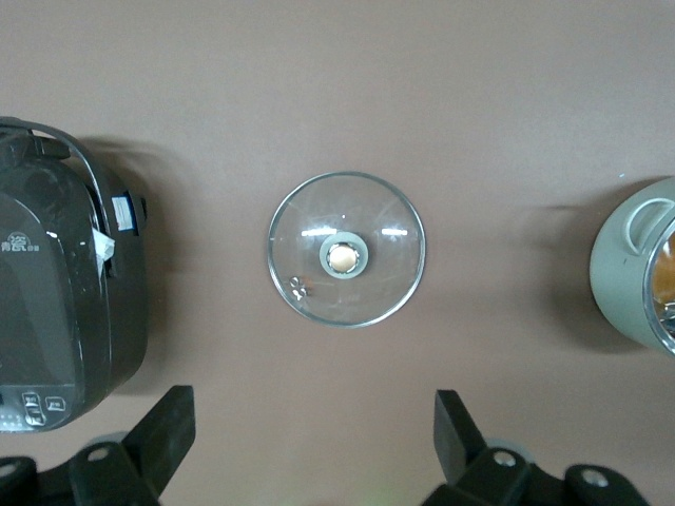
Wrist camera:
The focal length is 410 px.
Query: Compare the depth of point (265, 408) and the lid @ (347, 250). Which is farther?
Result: point (265, 408)
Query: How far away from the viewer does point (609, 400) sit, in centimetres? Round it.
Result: 64
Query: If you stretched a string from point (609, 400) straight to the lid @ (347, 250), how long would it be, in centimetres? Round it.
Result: 49
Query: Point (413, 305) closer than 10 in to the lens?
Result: No
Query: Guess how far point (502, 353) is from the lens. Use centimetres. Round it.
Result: 64
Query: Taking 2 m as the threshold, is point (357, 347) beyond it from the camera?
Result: No
